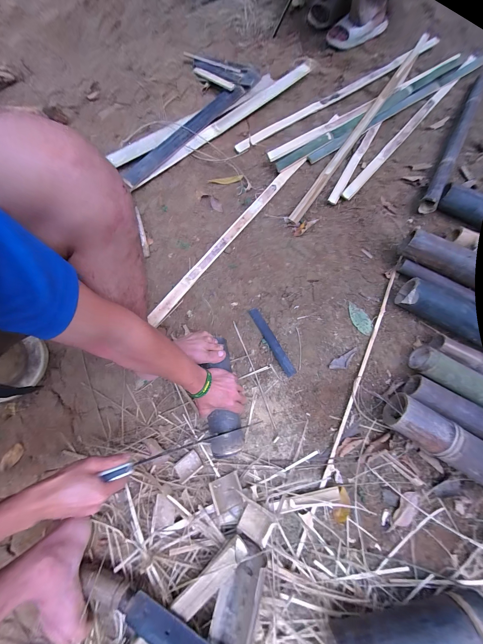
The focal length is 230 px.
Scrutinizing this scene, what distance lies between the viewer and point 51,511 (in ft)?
1.106

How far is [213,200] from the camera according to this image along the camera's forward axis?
74.1 centimetres

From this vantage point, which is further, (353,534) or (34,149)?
(353,534)

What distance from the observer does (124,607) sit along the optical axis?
1.460ft

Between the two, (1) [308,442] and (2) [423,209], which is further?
(2) [423,209]

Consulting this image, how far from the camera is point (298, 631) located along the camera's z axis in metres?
0.456

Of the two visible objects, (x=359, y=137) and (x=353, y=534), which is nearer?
(x=353, y=534)

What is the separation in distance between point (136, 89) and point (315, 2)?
0.794m

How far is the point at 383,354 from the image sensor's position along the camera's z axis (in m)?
0.611

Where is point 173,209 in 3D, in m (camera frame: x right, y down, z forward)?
(-0.222, -0.366, 0.738)

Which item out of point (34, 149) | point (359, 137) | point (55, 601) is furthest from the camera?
point (359, 137)

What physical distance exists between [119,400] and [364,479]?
2.092ft

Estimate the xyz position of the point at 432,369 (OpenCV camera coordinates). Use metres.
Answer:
(0.464, 0.115, 0.549)

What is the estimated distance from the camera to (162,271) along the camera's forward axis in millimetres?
684

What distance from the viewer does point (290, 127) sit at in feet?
2.657

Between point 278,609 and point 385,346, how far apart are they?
628mm

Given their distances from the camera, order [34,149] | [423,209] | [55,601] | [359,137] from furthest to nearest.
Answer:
[359,137] → [423,209] → [55,601] → [34,149]

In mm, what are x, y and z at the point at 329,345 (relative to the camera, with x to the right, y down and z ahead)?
(241, 64, 622)

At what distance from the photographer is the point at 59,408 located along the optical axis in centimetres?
58.9

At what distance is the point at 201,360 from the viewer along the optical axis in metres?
0.529

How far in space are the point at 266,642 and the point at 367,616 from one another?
0.205 metres

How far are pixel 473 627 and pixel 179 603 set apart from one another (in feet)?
1.781

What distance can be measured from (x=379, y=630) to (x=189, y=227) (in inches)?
39.86
